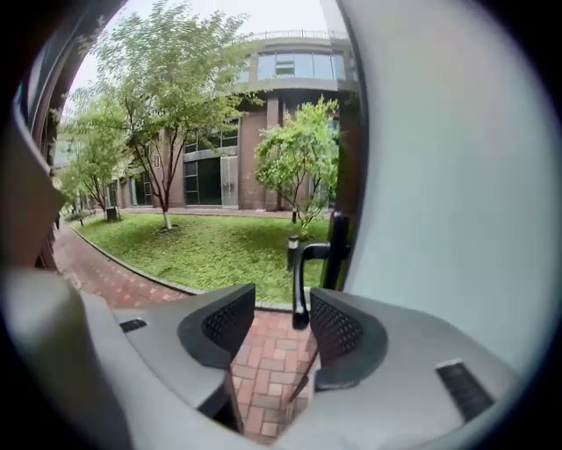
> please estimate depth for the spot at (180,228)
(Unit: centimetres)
Around 326.9 cm.
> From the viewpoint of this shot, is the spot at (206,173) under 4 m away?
No.
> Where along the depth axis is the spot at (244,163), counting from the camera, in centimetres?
It's roughly 553.9 cm from the lens.
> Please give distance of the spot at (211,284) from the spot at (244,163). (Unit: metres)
Around 5.419 m.
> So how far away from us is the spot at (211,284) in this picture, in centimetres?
148.1 cm.
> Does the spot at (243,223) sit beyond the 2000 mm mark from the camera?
Yes.
